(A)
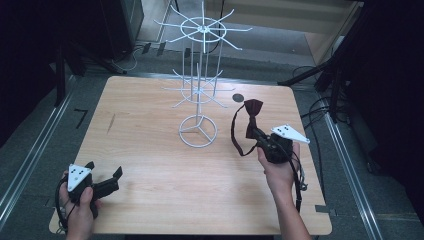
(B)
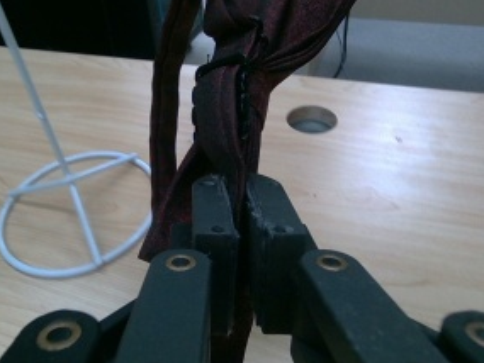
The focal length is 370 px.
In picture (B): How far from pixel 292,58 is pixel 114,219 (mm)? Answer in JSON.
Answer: {"result_mm": 219}
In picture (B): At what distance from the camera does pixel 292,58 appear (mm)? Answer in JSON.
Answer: {"result_mm": 112}
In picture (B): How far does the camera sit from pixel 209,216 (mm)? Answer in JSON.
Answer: {"result_mm": 83}
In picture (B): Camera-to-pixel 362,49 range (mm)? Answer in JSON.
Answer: {"result_mm": 1902}
